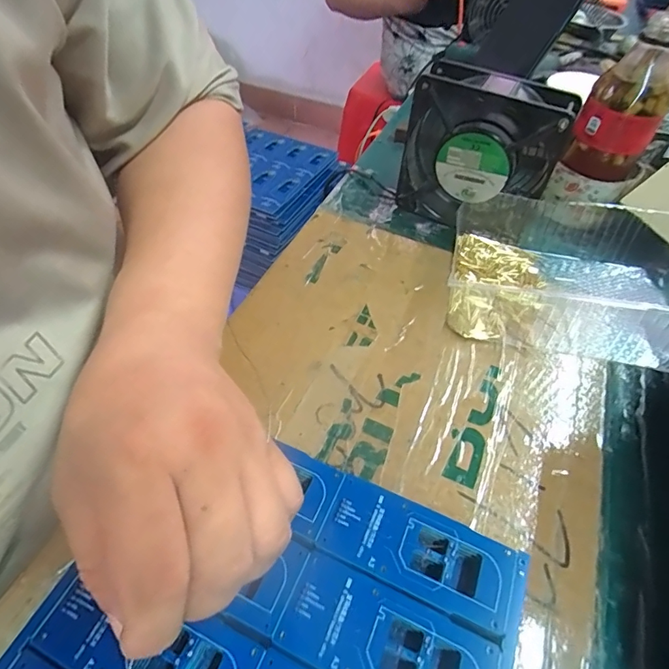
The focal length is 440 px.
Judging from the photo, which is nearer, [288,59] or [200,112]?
[200,112]

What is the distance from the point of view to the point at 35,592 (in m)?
0.217

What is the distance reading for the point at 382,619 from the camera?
0.196m

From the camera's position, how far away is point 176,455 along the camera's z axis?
158 millimetres

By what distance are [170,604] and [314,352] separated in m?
0.179

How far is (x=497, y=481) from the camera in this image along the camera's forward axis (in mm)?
255

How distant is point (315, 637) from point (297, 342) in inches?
6.70

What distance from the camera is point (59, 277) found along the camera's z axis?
22.7 centimetres

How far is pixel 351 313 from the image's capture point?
1.086 feet

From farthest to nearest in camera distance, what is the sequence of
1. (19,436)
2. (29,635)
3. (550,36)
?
(550,36) > (19,436) > (29,635)

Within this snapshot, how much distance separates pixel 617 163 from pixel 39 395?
0.446m

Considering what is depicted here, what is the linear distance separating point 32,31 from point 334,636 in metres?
0.277

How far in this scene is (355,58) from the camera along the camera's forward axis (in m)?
1.273

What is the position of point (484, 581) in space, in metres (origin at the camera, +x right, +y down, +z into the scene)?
(0.069, 0.114, 0.206)

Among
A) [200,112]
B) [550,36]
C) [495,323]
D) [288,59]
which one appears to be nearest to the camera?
[200,112]

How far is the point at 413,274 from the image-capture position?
0.359m

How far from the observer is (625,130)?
33.8cm

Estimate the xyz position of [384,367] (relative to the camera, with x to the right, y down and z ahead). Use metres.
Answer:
(0.034, 0.022, 0.301)

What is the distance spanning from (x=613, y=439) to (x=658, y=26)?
0.302 meters

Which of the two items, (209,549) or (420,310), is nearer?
(209,549)

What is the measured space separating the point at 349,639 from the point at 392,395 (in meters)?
0.137

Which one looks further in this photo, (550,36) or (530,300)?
(550,36)

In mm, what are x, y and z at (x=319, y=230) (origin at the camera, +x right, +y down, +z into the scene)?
(-13, -93, 392)
